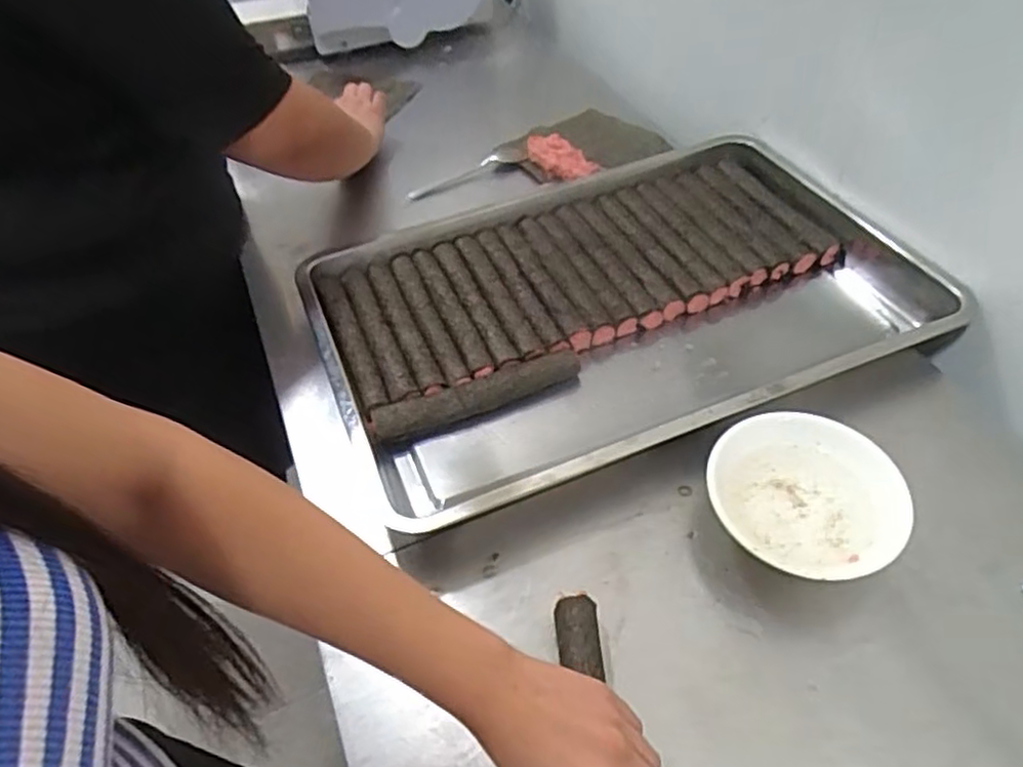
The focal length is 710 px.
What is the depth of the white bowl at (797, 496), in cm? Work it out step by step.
Opposite edges: (708, 496), (912, 496)
True size ≈ 16.2 cm
Size in the image = 912 - 708 = 204 px
Depth = focal length · true size / size in the image = 710 · 16.2 / 204 = 56.4 cm
